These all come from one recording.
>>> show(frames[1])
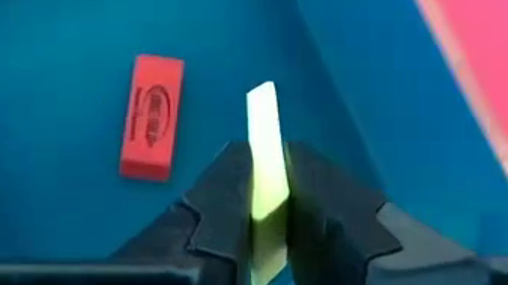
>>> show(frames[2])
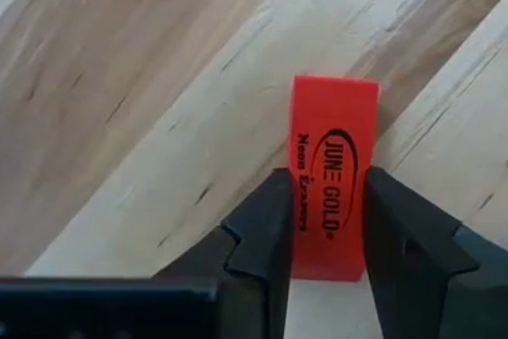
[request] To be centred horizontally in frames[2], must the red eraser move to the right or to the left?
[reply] left
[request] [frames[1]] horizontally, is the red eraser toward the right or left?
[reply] left
